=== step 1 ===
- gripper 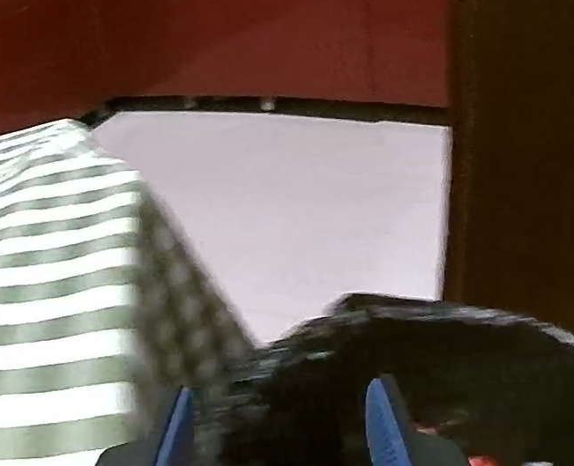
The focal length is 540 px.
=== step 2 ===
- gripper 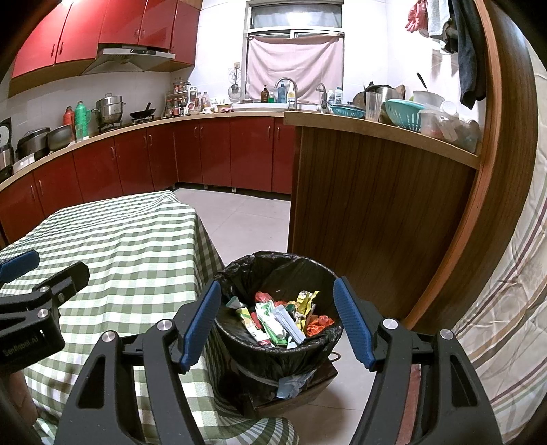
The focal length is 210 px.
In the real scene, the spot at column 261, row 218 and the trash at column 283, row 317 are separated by 50.9 inches, point to point.
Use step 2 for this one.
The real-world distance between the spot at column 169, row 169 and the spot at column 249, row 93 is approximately 47.1 inches.
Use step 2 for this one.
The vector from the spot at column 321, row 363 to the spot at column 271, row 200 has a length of 66.9 inches.
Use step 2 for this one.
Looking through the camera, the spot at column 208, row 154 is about 70.1 inches away.
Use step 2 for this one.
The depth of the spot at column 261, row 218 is 62.4 inches.
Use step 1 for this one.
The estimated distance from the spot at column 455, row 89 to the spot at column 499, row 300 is 9.7 inches.
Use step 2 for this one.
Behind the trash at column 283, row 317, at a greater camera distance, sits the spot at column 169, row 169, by 60.1 inches.
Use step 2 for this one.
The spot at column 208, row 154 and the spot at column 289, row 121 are 60.0 inches apart.
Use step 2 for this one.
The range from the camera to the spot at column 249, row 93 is 76.9 inches.
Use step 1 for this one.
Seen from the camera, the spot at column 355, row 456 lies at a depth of 11.7 inches.
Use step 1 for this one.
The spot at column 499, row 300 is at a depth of 22.8 inches.
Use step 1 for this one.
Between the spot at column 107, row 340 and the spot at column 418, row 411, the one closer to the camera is the spot at column 107, row 340.
